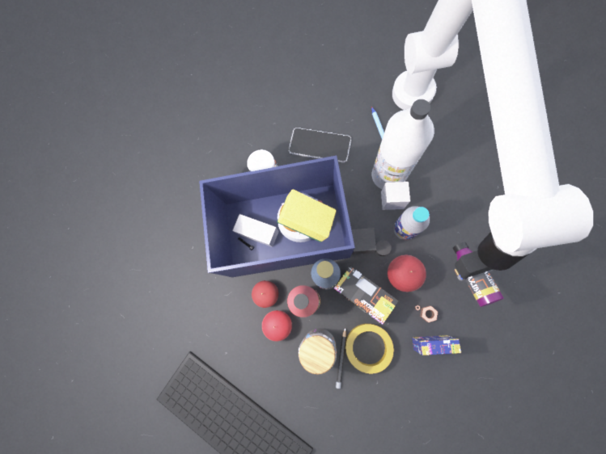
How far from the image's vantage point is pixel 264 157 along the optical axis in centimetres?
78.1

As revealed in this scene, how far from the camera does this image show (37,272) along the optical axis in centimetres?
87.9

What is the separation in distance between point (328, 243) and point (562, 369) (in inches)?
22.94

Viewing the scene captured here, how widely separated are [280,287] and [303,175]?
0.918ft

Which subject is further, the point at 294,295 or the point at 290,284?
the point at 290,284

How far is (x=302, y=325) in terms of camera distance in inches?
31.29

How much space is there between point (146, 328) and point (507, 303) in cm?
87.2

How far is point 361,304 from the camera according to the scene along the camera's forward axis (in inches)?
28.65

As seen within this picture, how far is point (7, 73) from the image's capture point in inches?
40.45

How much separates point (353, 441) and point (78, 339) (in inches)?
28.11

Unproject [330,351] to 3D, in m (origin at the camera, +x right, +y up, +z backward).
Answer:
(0.054, -0.243, -0.646)

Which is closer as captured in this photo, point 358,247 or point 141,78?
point 358,247

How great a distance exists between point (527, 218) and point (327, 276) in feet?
1.011

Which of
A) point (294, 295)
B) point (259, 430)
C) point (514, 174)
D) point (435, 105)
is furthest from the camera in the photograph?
point (435, 105)

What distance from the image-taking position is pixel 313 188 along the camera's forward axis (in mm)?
861

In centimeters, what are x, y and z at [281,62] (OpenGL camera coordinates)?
(-6.1, 47.5, -95.3)

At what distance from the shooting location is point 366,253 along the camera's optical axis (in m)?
0.816

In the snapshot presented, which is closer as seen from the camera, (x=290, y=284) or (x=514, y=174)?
(x=514, y=174)

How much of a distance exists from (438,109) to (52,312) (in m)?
1.145

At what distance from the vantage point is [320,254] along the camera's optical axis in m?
0.676

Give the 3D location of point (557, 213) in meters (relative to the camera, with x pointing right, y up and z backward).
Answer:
(0.328, 0.017, -0.429)

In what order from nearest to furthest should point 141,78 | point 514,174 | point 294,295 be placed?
point 514,174 → point 294,295 → point 141,78

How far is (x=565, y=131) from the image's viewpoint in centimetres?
84.2
